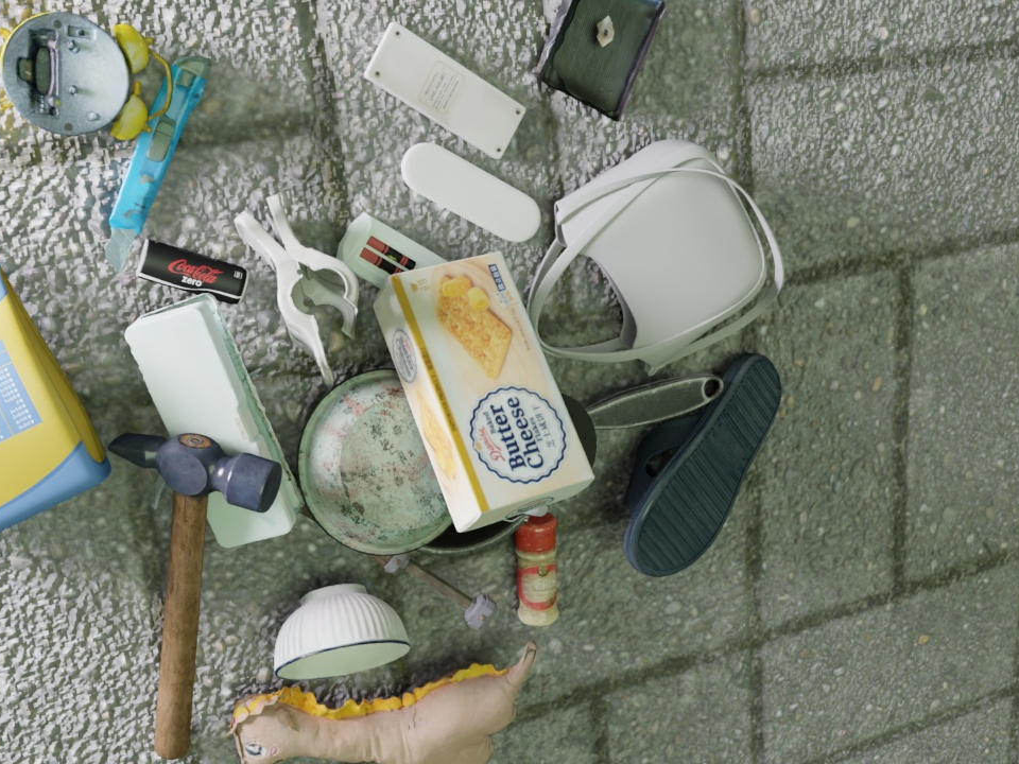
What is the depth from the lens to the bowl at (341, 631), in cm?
85.7
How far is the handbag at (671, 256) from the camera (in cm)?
88.6
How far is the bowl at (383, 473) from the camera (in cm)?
80.3
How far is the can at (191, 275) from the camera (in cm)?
76.8
